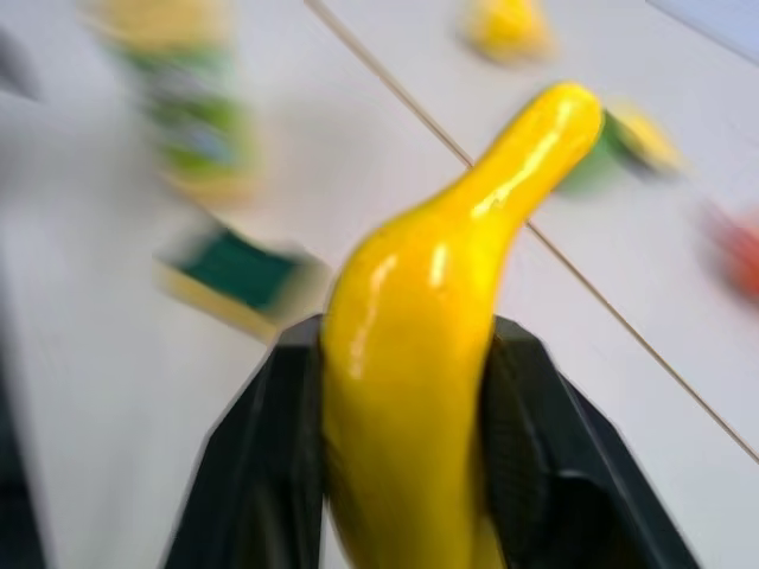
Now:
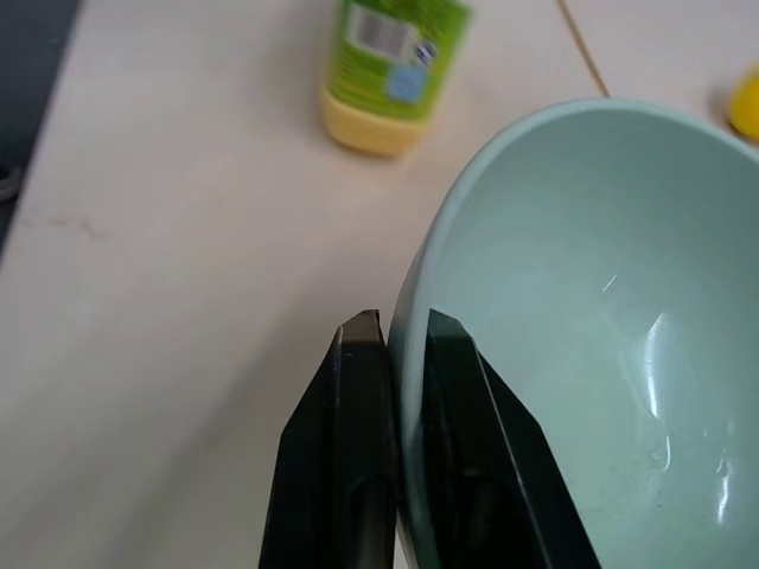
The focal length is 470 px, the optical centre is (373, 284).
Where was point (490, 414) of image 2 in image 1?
on the gripper
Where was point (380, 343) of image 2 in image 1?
on the gripper
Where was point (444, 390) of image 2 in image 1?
on the gripper
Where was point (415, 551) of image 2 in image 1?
on the gripper
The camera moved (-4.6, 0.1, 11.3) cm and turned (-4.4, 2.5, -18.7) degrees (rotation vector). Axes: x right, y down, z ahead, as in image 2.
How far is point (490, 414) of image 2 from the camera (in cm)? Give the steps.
Match in image 1: it moves with the camera, so can't triangulate
Depth by eye ≈ 6.3 cm
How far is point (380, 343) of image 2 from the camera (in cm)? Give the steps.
Match in image 1: it moves with the camera, so can't triangulate
Depth by eye ≈ 7.3 cm
